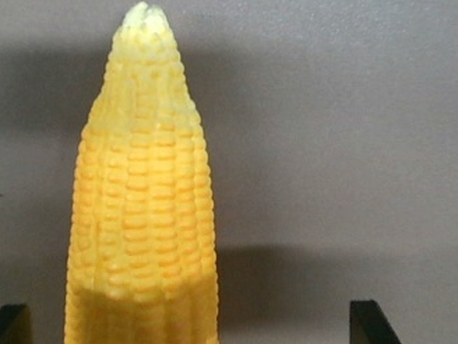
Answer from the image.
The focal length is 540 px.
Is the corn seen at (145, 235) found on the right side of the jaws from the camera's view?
No
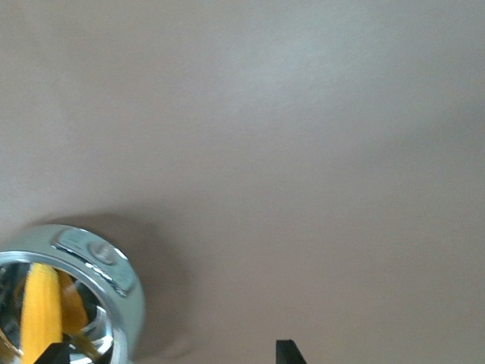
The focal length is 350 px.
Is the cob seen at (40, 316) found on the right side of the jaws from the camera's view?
No
